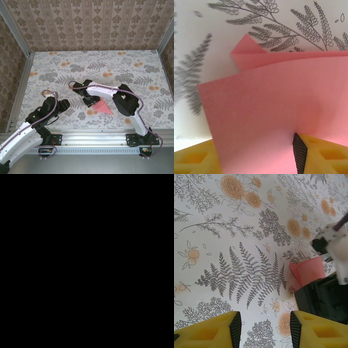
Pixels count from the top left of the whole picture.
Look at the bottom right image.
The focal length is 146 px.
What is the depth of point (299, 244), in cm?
31.6
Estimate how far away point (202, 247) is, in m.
0.193
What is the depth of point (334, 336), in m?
0.067
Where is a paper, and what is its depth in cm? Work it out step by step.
Location: (309, 270)
Edge pixels: (294, 275), (322, 263)
Span in the image = sqrt((322 - 294)**2 + (275 - 263)**2) = 30 px
Physical span ~ 6.3 cm
Depth = focal length * physical span / span in the image = 146 * 6.3 / 30 = 30.7 cm
